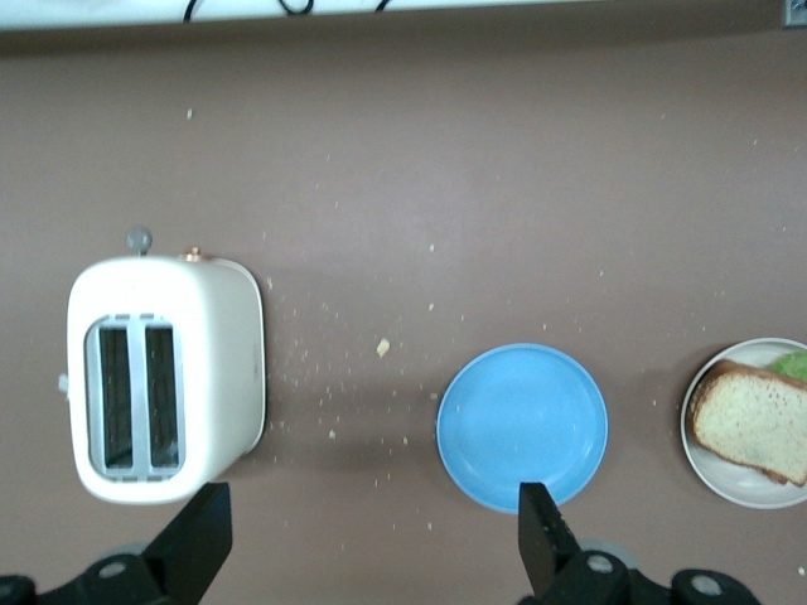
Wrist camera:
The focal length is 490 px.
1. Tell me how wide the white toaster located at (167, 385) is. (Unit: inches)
7.4 in
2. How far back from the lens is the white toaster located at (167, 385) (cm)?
45.0 cm
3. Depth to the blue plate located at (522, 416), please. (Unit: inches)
22.9 in
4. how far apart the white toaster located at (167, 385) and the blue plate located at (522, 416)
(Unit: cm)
38.8 cm
